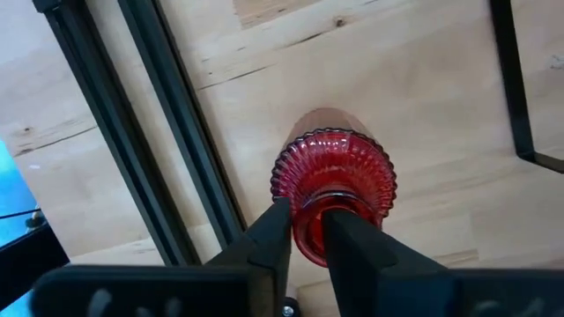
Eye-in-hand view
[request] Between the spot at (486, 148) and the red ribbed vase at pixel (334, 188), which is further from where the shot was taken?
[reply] The spot at (486, 148).
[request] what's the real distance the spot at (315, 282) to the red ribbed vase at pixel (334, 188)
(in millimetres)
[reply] roughly 178 mm
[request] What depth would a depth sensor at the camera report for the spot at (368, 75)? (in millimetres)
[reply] It's about 197 mm away.
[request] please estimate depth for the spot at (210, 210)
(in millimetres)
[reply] 225 mm.
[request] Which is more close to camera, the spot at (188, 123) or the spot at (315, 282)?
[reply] The spot at (188, 123), it seems.
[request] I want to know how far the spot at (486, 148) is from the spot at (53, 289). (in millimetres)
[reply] The distance is about 240 mm.
